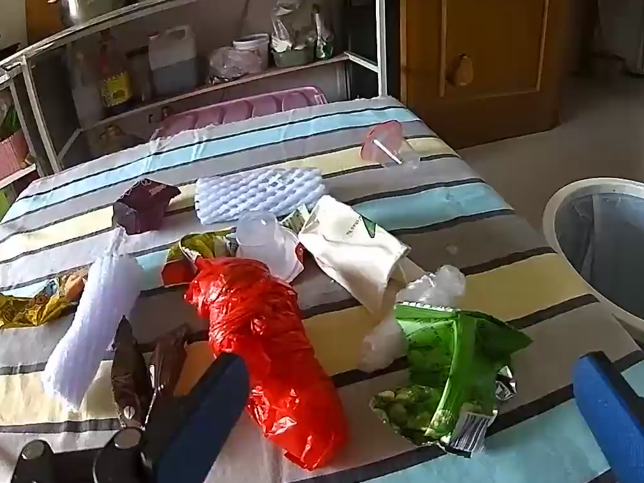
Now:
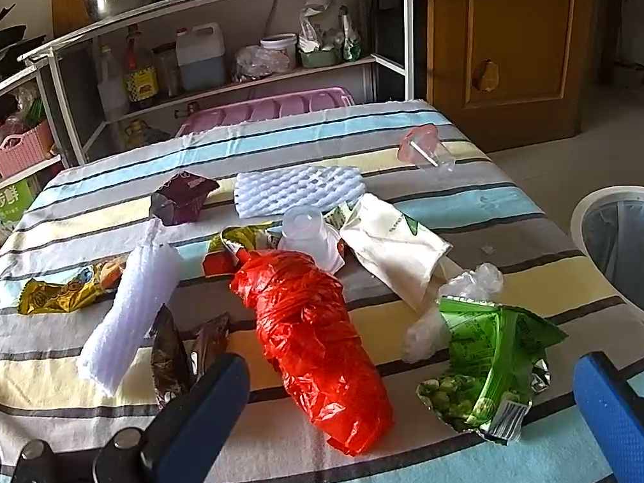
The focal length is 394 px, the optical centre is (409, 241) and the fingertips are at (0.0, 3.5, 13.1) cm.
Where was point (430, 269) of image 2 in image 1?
[387, 273]
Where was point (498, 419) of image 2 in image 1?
[459, 431]
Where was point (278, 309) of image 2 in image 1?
[228, 320]
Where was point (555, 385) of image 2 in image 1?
[522, 392]
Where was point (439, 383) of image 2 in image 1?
[395, 394]
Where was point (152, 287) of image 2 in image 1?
[112, 299]
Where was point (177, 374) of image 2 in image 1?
[137, 387]
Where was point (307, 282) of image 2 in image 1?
[258, 291]
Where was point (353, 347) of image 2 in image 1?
[304, 358]
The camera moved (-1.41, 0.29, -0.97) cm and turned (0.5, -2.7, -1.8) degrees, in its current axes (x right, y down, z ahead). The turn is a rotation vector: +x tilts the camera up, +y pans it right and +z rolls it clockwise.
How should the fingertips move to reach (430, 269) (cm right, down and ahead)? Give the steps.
Match in image 1: (387, 273)
Lens distortion: small
Corrected for the turn = (387, 273) rotated by (-0.5, 2.7, 1.8) degrees = (405, 276)
Disparity in x = 405 - 430 = -25 px
Pixels from centre = 405 - 409 = -4 px
Depth = (focal length × move right - pixels from centre × move ahead) / disparity = (394 × (-1.41) - (-4) × (-0.97)) / (-25) = (-555.54 - 3.88) / (-25) = -559.42 / (-25) = 22.4 cm
Right of the camera = (x - centre x) × depth / focal length = (430 - 409) × 22.4 / 394 = 1.2 cm
Down from the camera = (y - centre y) × depth / focal length = (269 - 241) × 22.4 / 394 = 1.6 cm
From the fingertips = (right, down, depth) - fingertips = (1.2, 1.6, 22.4) - (0.0, 3.5, 13.1) = (1.2, -1.9, 9.3) cm
Between the fingers? no
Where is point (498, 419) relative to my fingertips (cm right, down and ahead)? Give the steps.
Match in image 1: (459, 431)
Lens distortion: too large to triangulate
Estimated depth ≈ 15.6 cm
Right of the camera ≈ 3.9 cm
Down from the camera ≈ 7.8 cm
From the fingertips = (right, down, depth) - fingertips = (3.9, 7.8, 15.6) - (0.0, 3.5, 13.1) = (3.9, 4.3, 2.5) cm
Between the fingers? no
